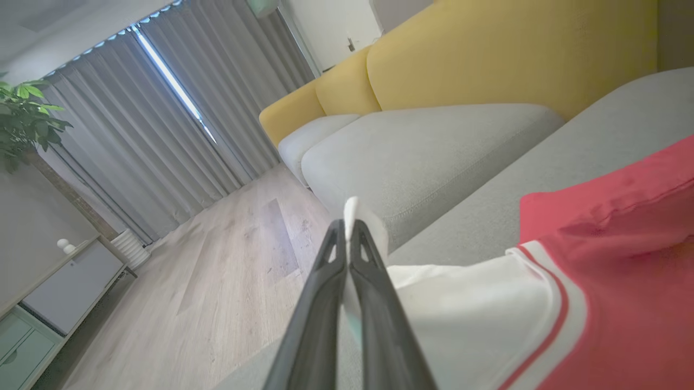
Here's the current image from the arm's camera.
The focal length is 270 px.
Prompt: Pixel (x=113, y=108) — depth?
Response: About 2.82 m.

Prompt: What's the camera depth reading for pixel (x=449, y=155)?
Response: About 0.63 m.

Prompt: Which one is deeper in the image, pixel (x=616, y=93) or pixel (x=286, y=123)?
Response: Pixel (x=286, y=123).

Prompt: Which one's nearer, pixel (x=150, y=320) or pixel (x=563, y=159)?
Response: Pixel (x=563, y=159).

